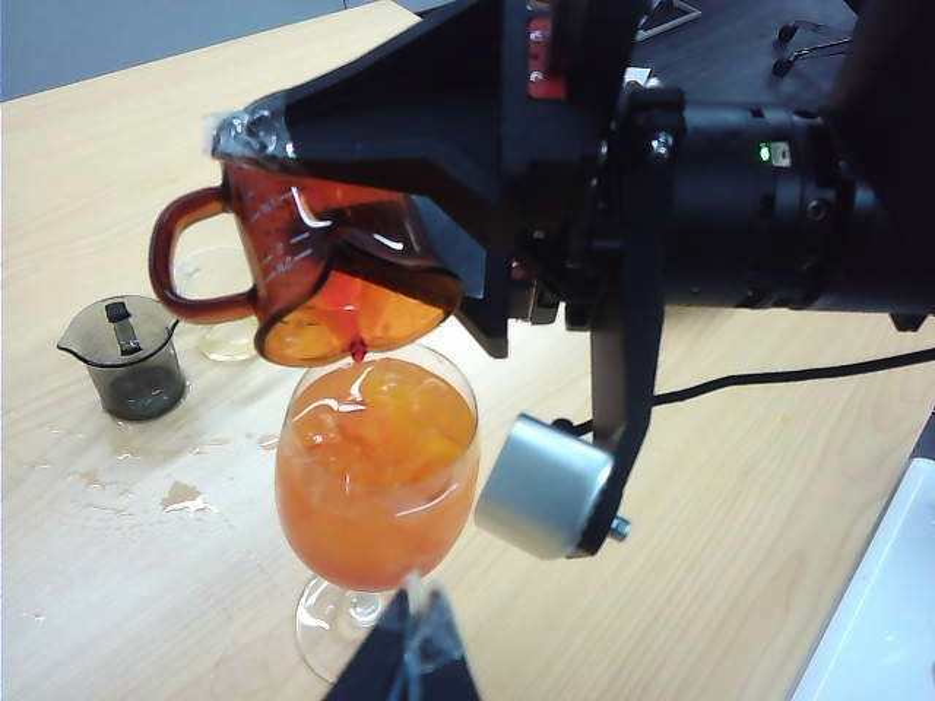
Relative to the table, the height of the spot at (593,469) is two hundred seventy-three millimetres.
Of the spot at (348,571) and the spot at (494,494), the spot at (348,571) is lower.
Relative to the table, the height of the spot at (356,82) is three hundred four millimetres.
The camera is three hundred eighty-six millimetres above the table.
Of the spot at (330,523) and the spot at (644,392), the spot at (644,392) is higher.
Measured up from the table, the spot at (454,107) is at three hundred three millimetres.
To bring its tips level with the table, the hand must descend two hundred eighty-nine millimetres.
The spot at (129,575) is zero millimetres above the table.
